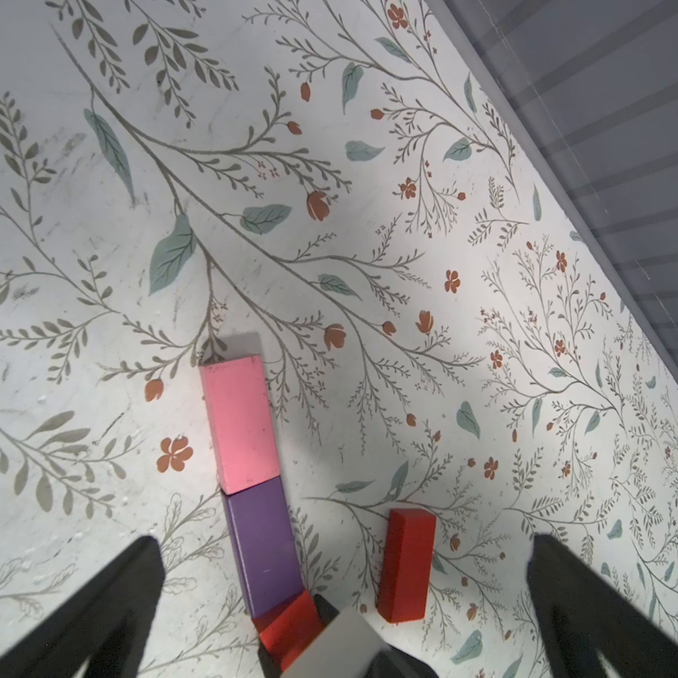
right of the claw: the pink block at 235,387?
(1) Yes (2) No
-> (2) No
Is the gripper more to the left than the purple block at 261,538 is?
(1) Yes (2) No
-> (2) No
Check whether the red block at 412,524 lies right of the TCP.
(1) No (2) Yes
-> (2) Yes
Suppose you drive the end effector forward by 4.6 cm. Would you still come up short of the purple block at 261,538?
(1) Yes (2) No
-> (1) Yes
How far does the arm still need to advance before the fingertips are even with the red block at 412,524?
(1) 4.9 cm (2) 44.6 cm (3) 21.4 cm (4) 10.2 cm
-> (4) 10.2 cm
